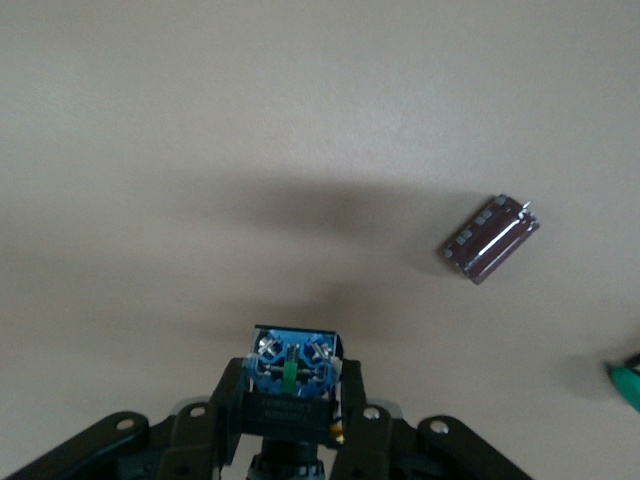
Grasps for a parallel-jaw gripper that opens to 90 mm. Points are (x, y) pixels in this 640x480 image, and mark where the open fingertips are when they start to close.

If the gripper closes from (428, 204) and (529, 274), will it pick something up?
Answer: Yes

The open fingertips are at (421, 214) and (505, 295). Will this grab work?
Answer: Yes

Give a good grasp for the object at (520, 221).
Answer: [[454, 208], [512, 263]]

